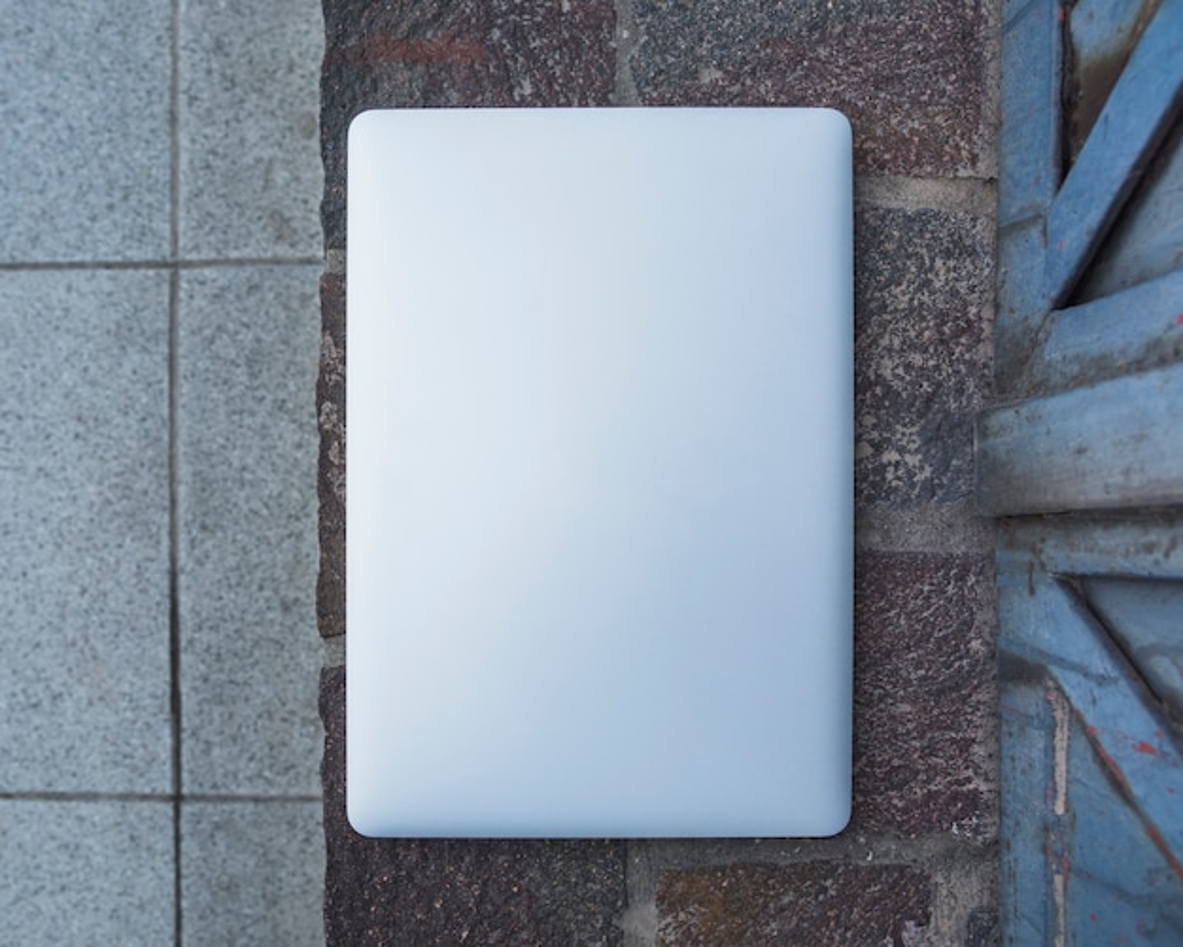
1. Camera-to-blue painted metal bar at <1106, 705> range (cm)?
59
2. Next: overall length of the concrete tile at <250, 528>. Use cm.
34
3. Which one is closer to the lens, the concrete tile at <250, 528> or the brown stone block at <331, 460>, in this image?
brown stone block
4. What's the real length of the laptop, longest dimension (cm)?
34
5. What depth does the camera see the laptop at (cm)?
62
